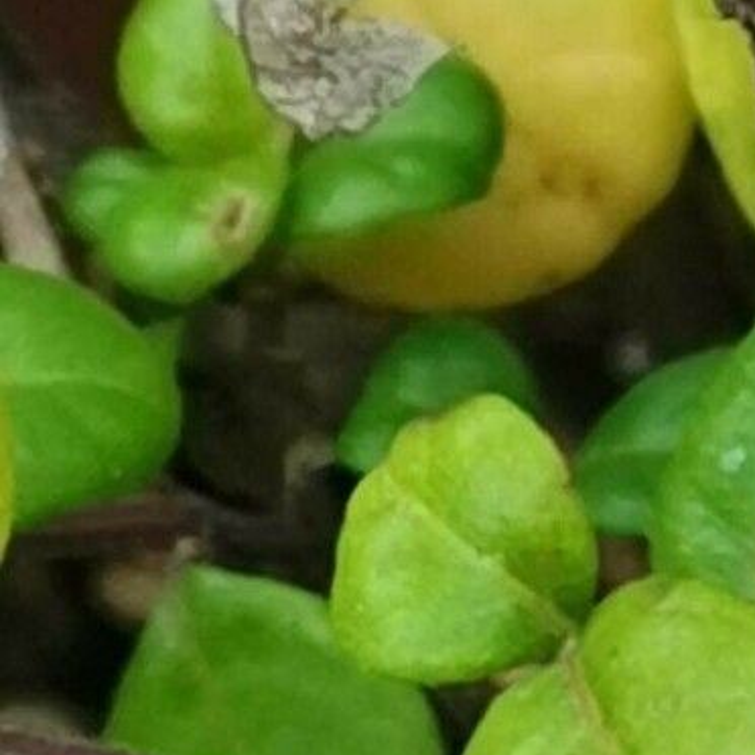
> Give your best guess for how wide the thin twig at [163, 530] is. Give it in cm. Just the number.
0.2
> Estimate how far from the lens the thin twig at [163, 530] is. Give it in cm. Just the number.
17.0
